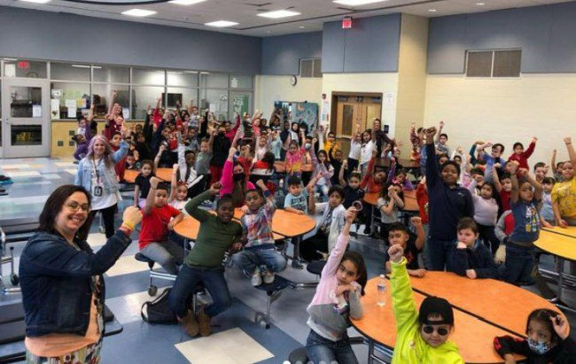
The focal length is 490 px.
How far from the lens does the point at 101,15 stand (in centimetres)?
1485

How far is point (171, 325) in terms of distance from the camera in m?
4.56

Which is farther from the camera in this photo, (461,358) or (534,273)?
(534,273)

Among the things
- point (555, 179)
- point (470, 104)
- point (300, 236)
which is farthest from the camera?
point (470, 104)

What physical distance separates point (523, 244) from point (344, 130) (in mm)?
10200

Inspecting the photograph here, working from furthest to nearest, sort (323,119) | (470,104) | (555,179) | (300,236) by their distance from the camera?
(323,119) > (470,104) > (555,179) > (300,236)

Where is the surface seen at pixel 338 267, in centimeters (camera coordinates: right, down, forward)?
(34, 58, 329)

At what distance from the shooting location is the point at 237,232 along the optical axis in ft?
15.0

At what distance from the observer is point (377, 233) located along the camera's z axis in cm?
718

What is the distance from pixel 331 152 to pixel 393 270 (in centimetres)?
826

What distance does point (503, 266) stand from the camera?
5.20m

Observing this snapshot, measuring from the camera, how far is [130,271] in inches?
233

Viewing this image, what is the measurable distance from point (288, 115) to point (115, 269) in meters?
11.7

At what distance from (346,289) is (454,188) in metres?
2.06

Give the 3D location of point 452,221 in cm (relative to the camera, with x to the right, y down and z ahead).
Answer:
(154, 37, 459)

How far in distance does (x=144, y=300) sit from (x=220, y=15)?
10.8m

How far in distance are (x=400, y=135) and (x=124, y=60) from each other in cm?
919

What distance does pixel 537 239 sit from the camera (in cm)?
490

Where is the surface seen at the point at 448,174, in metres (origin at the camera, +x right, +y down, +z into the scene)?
(1.52, -0.07, 4.64)

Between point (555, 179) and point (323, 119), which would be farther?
point (323, 119)

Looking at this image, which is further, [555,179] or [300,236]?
[555,179]

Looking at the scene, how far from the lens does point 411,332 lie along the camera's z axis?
2.73 meters

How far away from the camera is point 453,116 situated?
41.1ft
